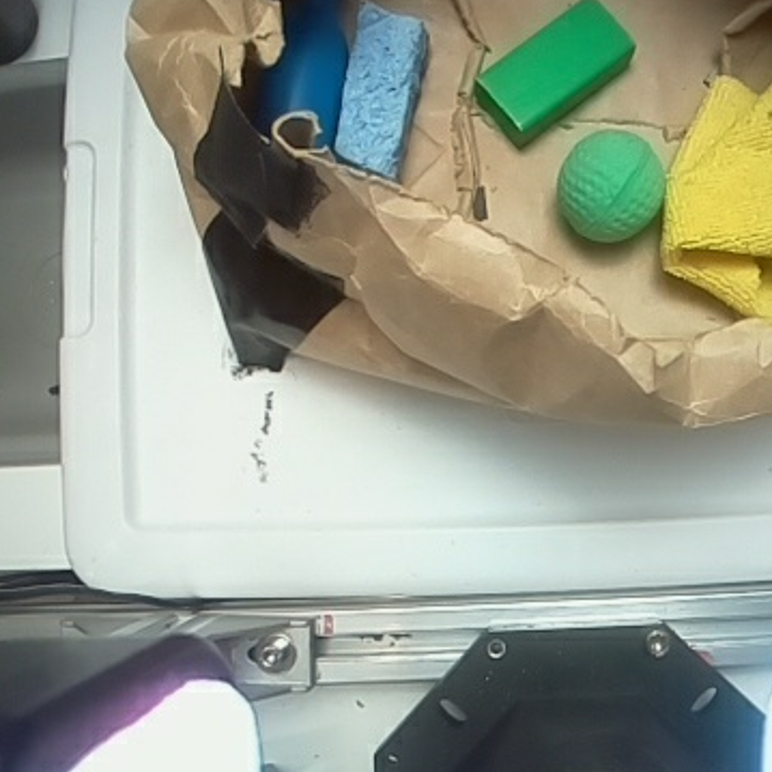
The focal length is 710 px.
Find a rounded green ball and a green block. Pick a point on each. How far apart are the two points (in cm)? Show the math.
Rounded green ball: pixel (611, 186), depth ≈ 26.1 cm
Green block: pixel (581, 50), depth ≈ 27.8 cm
Gap across the image ≈ 6.2 cm
Depth gap = 27.8 - 26.1 = 1.7 cm
Total distance = √(gap across the image² + depth gap²) = √(6.2² + 1.7²) = 6.4 cm
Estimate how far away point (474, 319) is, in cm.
18.2
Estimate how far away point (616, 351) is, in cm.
17.9
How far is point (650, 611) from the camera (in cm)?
28.0
